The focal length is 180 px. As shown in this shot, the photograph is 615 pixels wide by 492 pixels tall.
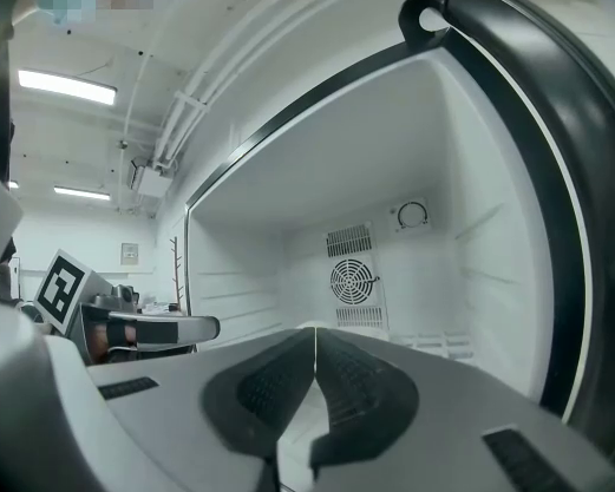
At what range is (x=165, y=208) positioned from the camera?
121.44 inches

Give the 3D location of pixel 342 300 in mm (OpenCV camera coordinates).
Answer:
(64, 101, 317)

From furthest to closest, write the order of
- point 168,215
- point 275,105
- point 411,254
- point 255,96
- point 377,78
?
point 168,215
point 255,96
point 275,105
point 411,254
point 377,78

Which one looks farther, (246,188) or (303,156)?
(246,188)

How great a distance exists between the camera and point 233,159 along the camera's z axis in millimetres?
186

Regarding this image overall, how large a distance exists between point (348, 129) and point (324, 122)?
0.02 meters

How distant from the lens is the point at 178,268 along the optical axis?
210.4 cm

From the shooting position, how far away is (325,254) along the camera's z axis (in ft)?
1.15

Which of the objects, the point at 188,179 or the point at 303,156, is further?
the point at 188,179

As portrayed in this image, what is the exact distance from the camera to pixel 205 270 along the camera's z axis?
0.922 feet

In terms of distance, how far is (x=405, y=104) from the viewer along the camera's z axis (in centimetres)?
10.4

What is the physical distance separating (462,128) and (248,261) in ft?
1.20

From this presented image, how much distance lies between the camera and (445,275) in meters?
0.22

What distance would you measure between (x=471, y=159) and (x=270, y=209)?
0.27 metres

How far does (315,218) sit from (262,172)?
17.4cm

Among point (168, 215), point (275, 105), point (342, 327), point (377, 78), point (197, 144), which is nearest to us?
point (377, 78)

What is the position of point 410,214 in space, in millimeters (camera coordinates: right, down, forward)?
(163, -50, 254)

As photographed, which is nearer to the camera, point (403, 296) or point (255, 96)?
point (403, 296)

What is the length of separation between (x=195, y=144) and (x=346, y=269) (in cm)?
302.8

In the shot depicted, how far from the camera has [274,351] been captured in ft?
0.28

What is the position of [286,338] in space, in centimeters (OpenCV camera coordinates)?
(-1.3, 5.6, 10.2)

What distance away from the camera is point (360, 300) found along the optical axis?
29.6 cm

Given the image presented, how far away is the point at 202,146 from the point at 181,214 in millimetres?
1037
